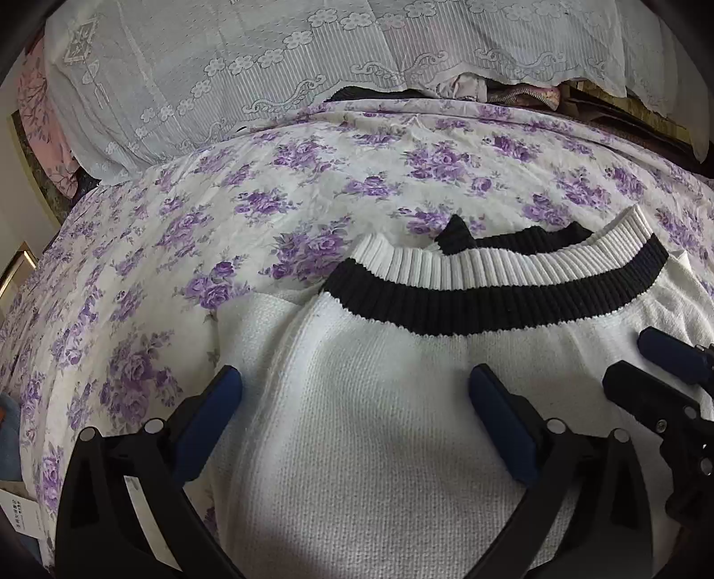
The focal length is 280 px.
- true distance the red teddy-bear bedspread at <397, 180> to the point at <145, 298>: not in view
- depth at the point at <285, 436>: 3 inches
